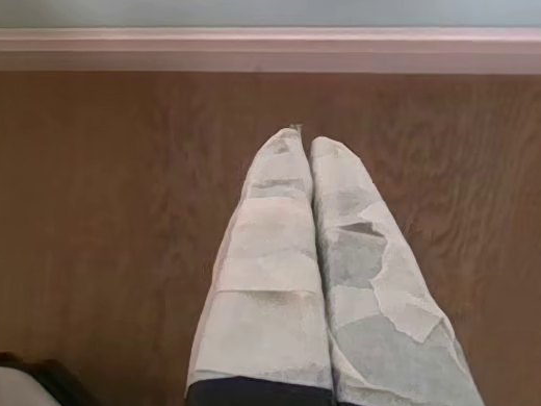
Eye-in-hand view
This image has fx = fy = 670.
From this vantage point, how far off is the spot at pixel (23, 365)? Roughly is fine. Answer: 21 in.
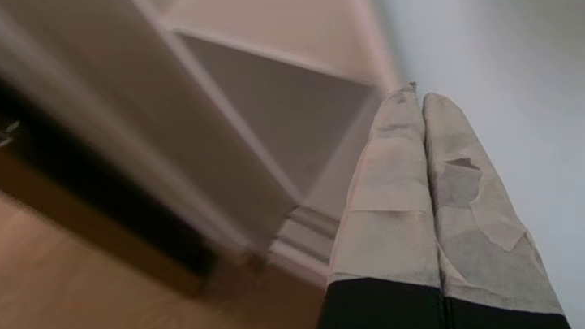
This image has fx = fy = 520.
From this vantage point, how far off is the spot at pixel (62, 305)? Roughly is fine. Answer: 45 in.
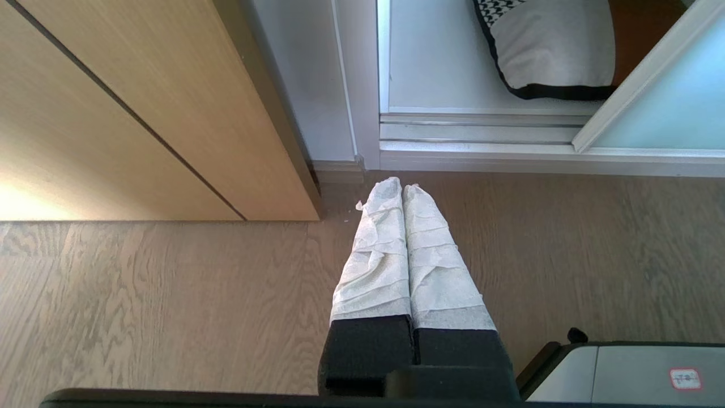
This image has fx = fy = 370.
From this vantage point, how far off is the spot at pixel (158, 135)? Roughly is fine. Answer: 19 in.
